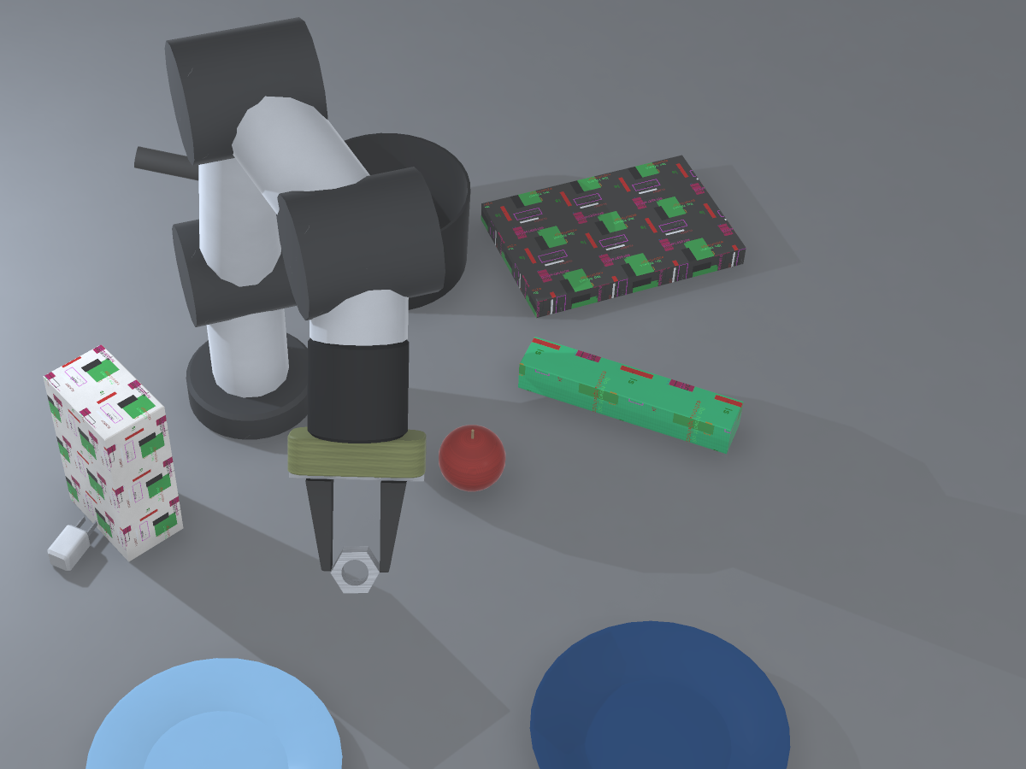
> In the actual world, the charger at (70, 545) is how far from the box at (630, 395)? Roughly is fine. Spell it out.
two feet
> Please report the distance between the lens and the spot at (709, 402). Roughly is fine. Spell it out.
six feet
> Depth estimate for the box at (630, 395), please. Roughly is fine. Spell it out.
six feet
